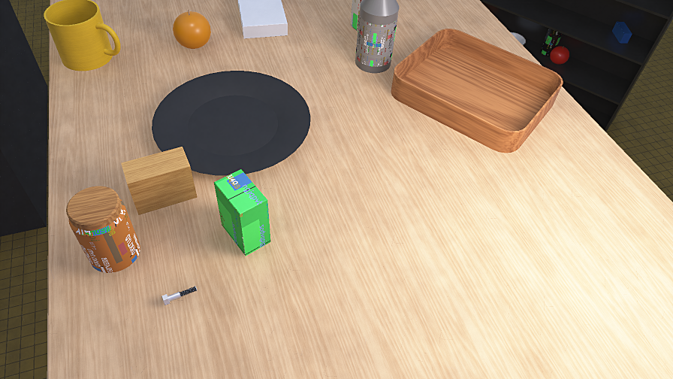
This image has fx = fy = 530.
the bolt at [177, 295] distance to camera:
677 mm
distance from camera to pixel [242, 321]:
668 mm
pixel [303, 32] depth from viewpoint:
1094 mm
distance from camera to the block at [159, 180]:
738 mm
